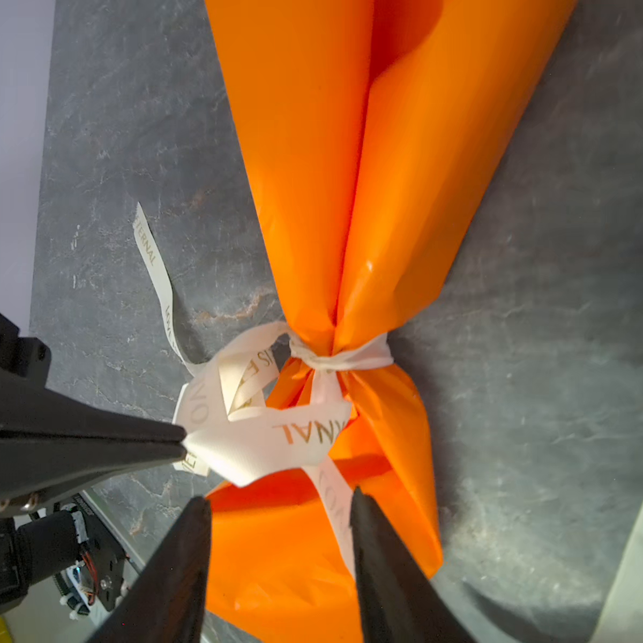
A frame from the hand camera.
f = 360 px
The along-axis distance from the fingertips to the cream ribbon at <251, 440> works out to 3.7cm.
